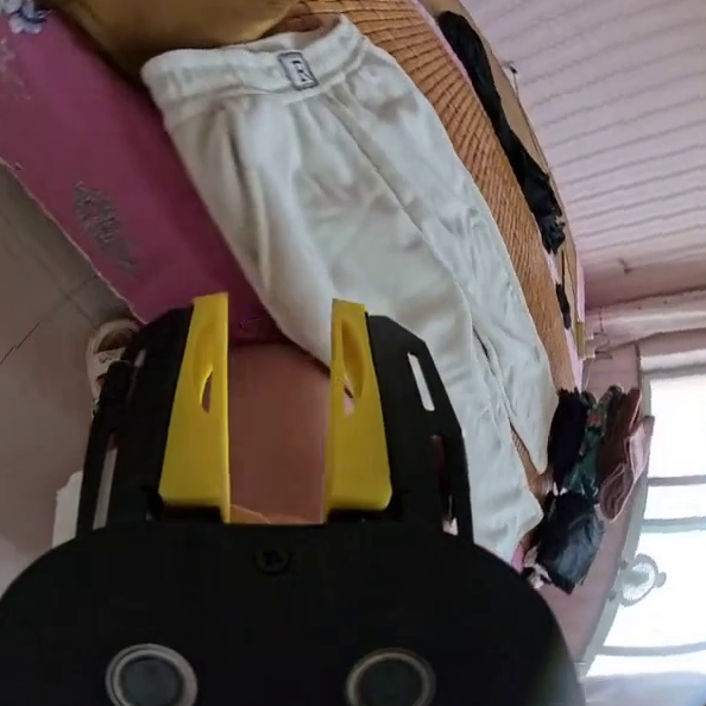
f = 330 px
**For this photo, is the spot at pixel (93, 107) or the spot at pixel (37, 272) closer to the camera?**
The spot at pixel (93, 107).

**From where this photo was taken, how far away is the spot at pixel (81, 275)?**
55.0 cm.

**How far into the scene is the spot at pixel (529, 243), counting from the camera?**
101.7 cm.

